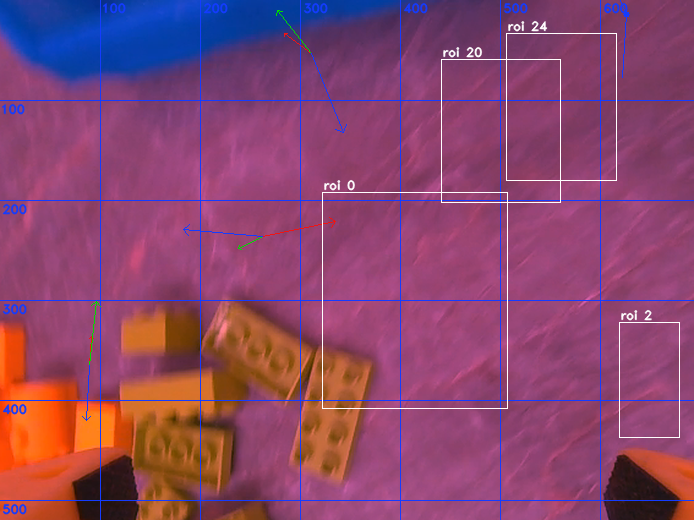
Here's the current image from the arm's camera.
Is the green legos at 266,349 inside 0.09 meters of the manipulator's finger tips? no
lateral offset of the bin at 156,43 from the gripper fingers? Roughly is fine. left by 0.12 meters
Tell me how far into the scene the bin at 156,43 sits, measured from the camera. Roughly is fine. 0.28 meters
